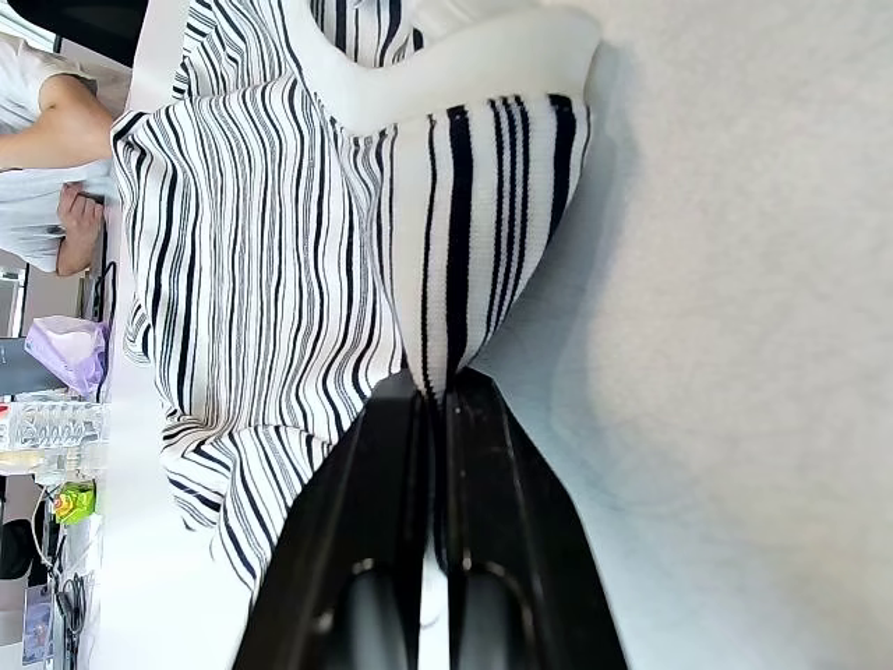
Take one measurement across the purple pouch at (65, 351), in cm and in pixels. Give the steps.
Actual size ≈ 9.0 cm
Edges: (60, 378), (72, 319)
Size in pixels = √((72 - 60)² + (378 - 319)²) = 60 px
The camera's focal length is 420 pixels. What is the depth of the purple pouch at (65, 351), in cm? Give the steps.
Depth = focal length · actual size / size in pixels = 420 · 9.0 / 60 = 63.0 cm
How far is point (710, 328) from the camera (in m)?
0.07
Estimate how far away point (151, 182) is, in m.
0.25
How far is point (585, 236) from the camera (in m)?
0.09
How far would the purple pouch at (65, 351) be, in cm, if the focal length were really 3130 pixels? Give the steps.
Depth = focal length · actual size / size in pixels = 3130 · 9.0 / 60 = 469.5 cm
